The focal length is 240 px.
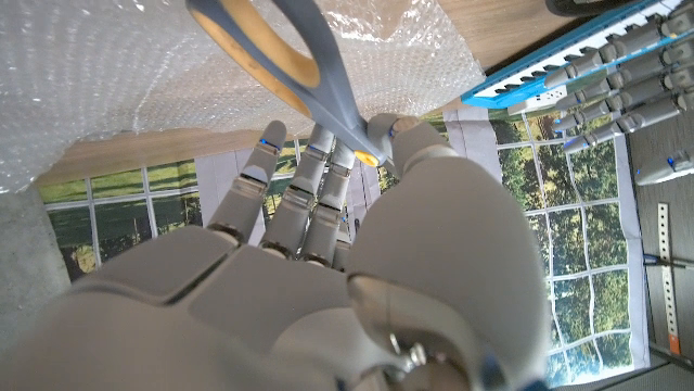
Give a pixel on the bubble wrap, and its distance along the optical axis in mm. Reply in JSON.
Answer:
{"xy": [119, 75], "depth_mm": 241}

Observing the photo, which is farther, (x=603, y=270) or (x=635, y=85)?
(x=603, y=270)

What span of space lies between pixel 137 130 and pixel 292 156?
13.72 inches

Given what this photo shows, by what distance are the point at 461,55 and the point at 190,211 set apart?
2.231ft

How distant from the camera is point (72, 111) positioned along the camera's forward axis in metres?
0.273

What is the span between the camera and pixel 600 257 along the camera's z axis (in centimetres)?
75.0

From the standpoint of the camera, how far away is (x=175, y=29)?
0.169 m

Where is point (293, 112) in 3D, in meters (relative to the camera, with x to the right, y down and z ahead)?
(-0.109, -0.157, 0.451)

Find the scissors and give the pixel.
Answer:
(293, 65)

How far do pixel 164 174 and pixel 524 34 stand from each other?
802mm

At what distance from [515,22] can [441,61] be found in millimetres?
130

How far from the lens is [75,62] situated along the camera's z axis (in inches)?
8.30

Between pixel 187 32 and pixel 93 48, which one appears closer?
pixel 187 32

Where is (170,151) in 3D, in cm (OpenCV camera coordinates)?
(-40.0, -10.6, 53.3)

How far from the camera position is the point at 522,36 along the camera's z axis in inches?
14.18

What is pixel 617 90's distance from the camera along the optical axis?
10.03 inches

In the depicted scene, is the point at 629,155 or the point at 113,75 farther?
the point at 629,155

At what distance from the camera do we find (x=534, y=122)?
0.749m

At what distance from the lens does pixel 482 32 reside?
324 mm
